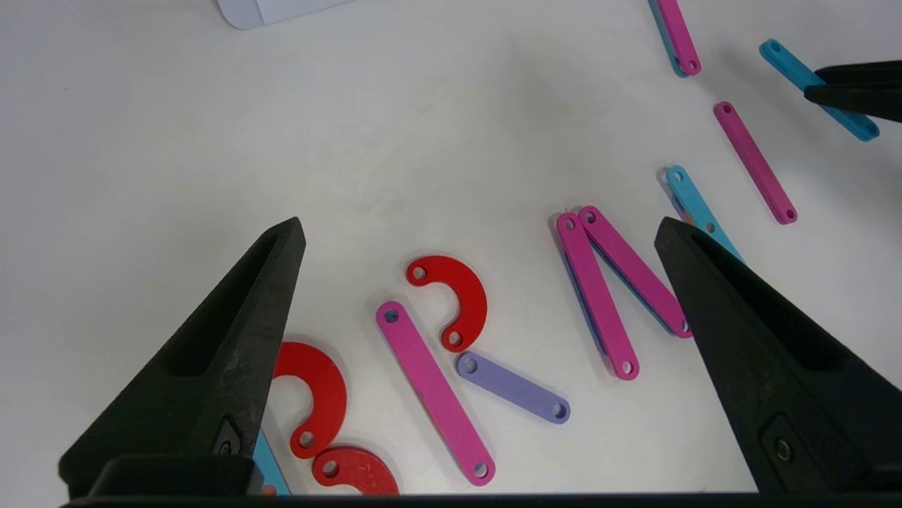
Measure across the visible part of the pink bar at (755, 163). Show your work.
Actual size ≈ 12.6 cm
Endpoints: (720, 103), (790, 222)
Apparent size = √((790 − 720)² + (222 − 103)²) = 138 px
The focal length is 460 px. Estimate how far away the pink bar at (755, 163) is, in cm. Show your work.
Distance = focal length × actual size ÷ apparent size = 460 × 12.6 ÷ 138 = 42.0 cm
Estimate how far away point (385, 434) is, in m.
0.285
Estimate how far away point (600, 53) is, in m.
0.407
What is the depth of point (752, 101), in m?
0.438
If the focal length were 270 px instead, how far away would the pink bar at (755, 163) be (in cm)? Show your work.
Distance = focal length × actual size ÷ apparent size = 270 × 12.6 ÷ 138 = 24.7 cm
